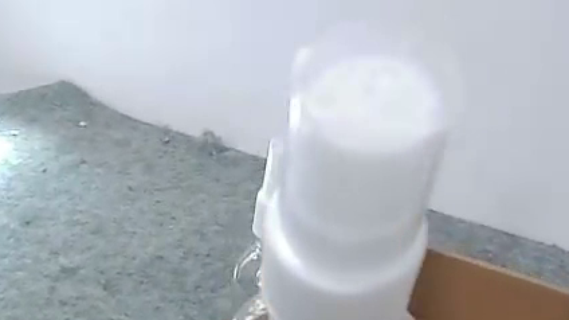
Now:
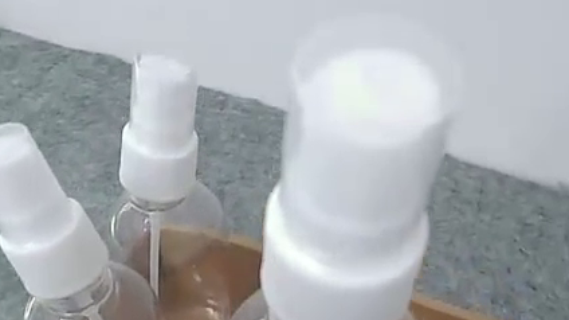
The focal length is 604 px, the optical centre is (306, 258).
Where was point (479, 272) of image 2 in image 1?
out of view
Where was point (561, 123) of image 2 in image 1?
out of view
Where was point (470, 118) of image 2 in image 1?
out of view
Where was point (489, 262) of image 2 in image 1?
out of view
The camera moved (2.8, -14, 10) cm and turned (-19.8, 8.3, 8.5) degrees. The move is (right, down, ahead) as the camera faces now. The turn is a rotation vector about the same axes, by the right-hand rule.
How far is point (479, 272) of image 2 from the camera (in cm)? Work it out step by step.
Match in image 1: out of view, so can't triangulate
Estimated depth ~ 32.5 cm
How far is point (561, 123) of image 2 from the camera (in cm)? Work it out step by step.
Match in image 1: out of view, so can't triangulate
Estimated depth ~ 36.9 cm
